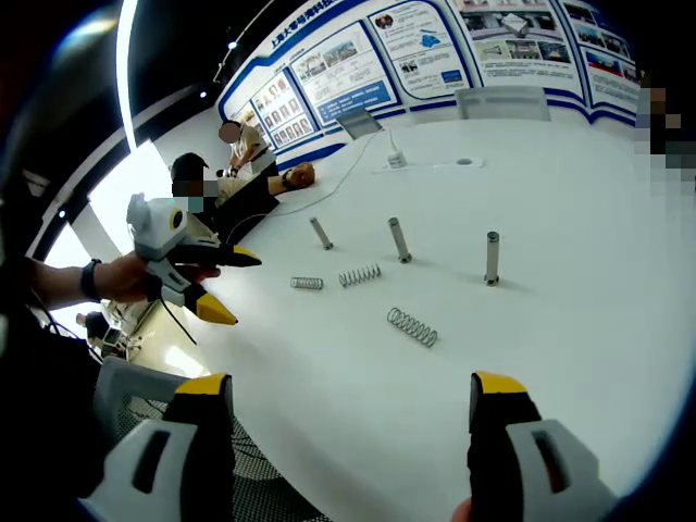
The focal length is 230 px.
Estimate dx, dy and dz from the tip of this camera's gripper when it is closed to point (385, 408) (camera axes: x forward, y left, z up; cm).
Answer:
(3.3, -2.2, -5.0)

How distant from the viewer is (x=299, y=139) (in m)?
2.884

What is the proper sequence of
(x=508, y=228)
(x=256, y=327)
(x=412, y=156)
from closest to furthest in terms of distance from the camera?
(x=508, y=228)
(x=256, y=327)
(x=412, y=156)

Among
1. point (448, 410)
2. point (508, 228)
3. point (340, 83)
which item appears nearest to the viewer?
point (448, 410)

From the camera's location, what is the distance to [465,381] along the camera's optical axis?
0.147 meters

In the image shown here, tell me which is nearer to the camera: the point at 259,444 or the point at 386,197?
the point at 259,444

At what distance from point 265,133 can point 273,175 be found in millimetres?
1551

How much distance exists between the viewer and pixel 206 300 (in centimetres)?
20.2

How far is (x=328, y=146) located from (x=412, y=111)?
4.287 ft

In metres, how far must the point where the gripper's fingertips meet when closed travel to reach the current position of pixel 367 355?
0.080

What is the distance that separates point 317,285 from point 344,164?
595 millimetres

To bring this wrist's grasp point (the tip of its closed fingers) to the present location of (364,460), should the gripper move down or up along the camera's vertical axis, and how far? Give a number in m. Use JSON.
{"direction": "down", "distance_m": 0.084}

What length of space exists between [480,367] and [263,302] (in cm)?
29.9

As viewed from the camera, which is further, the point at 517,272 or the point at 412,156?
the point at 412,156

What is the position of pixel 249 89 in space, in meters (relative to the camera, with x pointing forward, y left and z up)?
(2.509, 1.633, 2.853)

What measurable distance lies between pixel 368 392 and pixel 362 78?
2.592 meters

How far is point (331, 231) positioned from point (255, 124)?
3.963m

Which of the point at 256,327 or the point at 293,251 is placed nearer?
the point at 256,327

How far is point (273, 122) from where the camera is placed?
285.5 centimetres

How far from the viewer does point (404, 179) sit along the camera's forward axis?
1.504ft

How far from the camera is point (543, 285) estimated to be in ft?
0.552

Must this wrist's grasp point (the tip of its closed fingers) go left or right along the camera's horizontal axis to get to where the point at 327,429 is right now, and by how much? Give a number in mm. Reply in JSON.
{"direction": "left", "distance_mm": 25}

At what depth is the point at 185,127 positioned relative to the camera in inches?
114.67

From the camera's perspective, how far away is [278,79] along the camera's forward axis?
7.120 ft

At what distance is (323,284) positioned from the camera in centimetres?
30.4

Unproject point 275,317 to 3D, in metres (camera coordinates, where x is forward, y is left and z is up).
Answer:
(0.294, 0.105, -0.064)

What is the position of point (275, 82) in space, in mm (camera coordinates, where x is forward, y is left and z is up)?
(2217, 1055, 2572)
